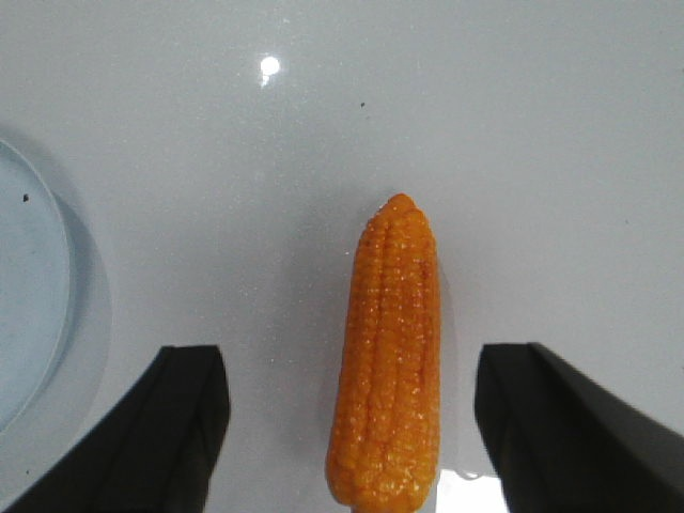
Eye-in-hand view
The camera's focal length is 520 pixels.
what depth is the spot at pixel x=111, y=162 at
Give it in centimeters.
The spot at pixel x=111, y=162 sits about 28.6 centimeters away.
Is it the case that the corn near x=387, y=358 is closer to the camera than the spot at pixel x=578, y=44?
yes
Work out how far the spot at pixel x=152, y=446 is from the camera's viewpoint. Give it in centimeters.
8.1 centimeters.
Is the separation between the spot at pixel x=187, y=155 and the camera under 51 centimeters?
yes
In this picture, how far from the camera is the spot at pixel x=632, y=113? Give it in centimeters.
Roughly 26.9 centimeters from the viewpoint.
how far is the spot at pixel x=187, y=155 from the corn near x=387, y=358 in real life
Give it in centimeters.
I get 15.4 centimeters.
